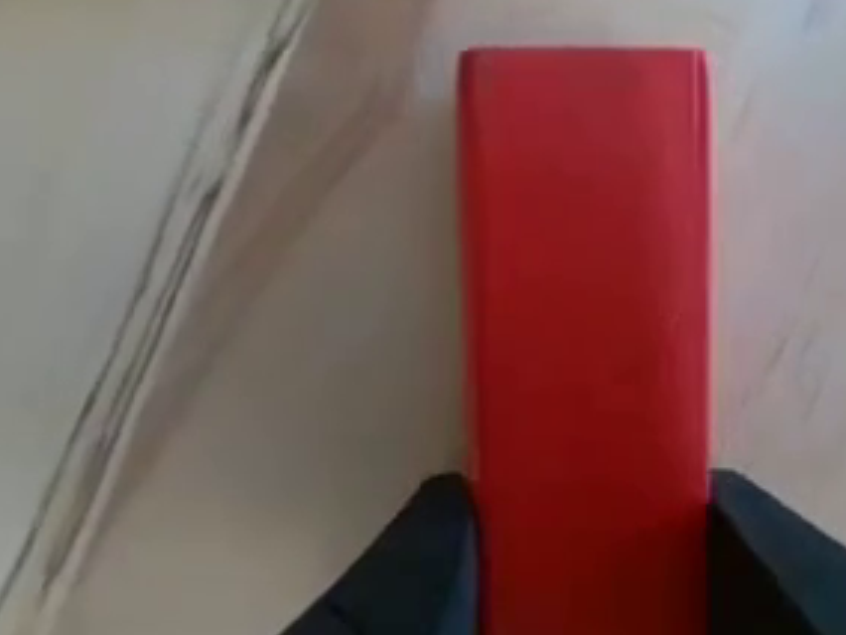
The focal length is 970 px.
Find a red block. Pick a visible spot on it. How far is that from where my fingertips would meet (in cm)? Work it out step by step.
Where the fingertips would meet: pixel (580, 517), depth: about 10.9 cm
Red block: pixel (582, 120), depth: about 9.2 cm
Ahead = object depth - fingertip depth = 9.2 - 10.9 = -1.7 cm
Right of the fingertips: about -0.1 cm
Down from the fingertips: about -4.1 cm
Total distance = sqrt(ahead^2 + right^2 + down^2) = sqrt((-1.7)^2 + (-0.1)^2 + (-4.1)^2) = 4.4 cm
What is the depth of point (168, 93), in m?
0.107
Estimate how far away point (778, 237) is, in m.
0.109
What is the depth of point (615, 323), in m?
0.094
